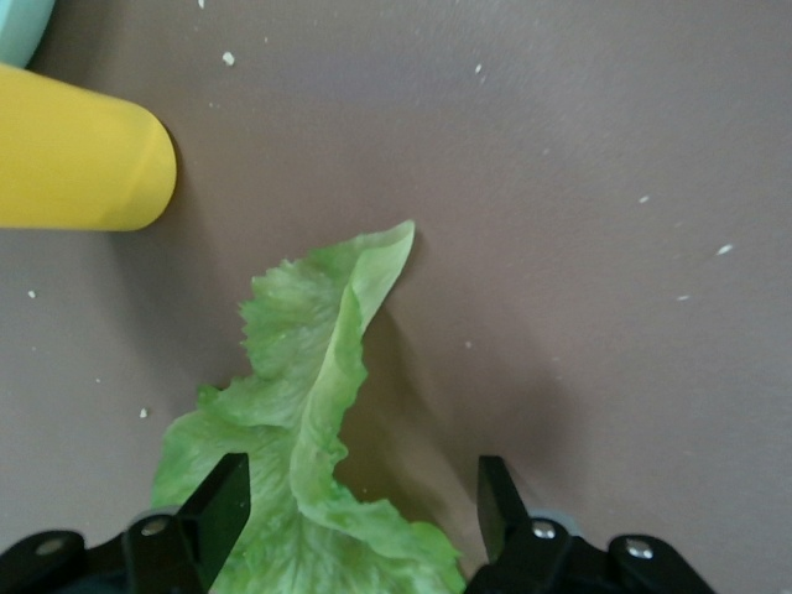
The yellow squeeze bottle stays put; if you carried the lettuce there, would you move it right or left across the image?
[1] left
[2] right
[1]
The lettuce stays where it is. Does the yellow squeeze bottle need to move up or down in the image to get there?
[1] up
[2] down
[2]
